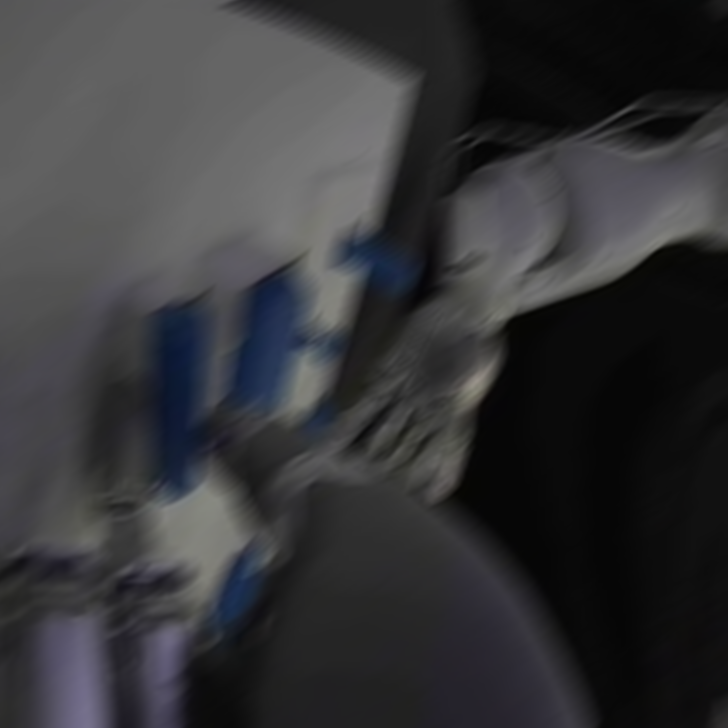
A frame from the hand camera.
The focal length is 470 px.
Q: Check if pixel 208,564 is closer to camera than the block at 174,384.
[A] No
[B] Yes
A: [A] No
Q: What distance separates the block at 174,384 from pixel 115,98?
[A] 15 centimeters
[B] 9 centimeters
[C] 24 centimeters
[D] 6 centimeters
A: [D] 6 centimeters
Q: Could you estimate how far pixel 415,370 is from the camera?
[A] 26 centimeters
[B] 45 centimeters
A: [B] 45 centimeters
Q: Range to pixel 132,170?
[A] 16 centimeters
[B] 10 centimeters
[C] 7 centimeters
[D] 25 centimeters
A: [B] 10 centimeters
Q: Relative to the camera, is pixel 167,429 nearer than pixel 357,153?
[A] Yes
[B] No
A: [A] Yes
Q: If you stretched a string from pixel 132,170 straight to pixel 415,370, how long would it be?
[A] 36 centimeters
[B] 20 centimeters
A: [A] 36 centimeters
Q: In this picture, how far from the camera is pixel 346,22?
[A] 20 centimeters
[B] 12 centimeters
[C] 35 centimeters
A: [A] 20 centimeters
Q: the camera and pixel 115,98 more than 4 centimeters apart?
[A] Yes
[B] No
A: [A] Yes
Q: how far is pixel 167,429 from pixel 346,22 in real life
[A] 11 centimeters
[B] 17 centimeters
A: [B] 17 centimeters
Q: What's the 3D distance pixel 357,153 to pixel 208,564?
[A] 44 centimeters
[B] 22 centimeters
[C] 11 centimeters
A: [B] 22 centimeters
